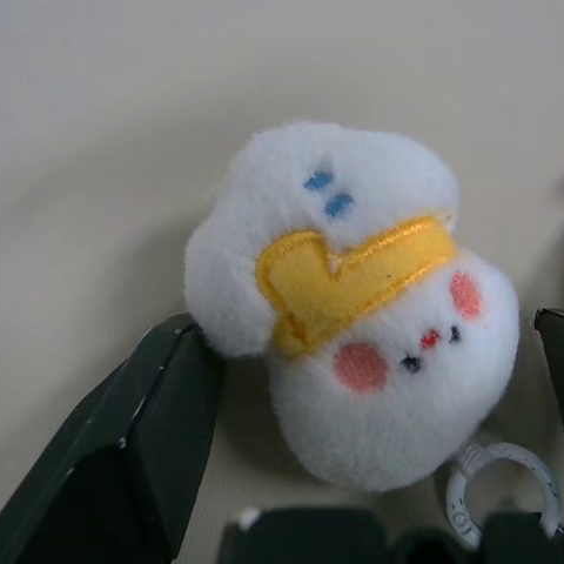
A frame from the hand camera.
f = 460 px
So how long's the plush charm at column 355, row 300? No need to be exact. Reply in plain English.
Answer: It's about 68 mm long.
Give your best guess for how wide the plush charm at column 355, row 300 is. No need to be exact. Reply in plain English.
Answer: 46 mm, roughly.
Depth estimate for the plush charm at column 355, row 300, please. No need to be exact. Reply in plain English.
Answer: The depth is 77 mm.
